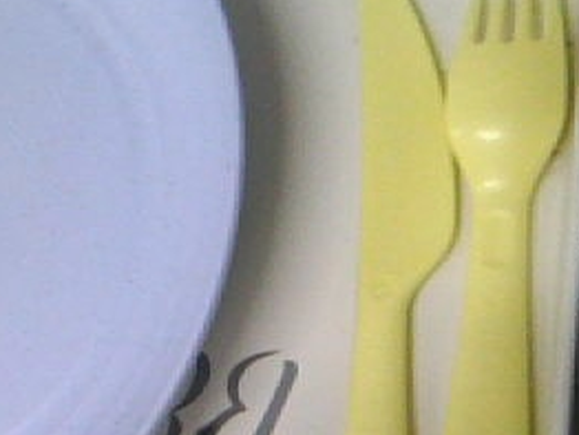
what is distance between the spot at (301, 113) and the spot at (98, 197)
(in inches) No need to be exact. 2 inches.
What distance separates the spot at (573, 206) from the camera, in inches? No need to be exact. 9 inches.
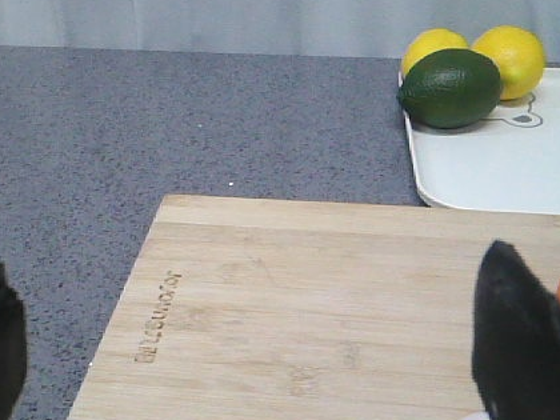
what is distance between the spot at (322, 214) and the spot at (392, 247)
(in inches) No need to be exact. 2 inches.
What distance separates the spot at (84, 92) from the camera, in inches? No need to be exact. 25 inches.
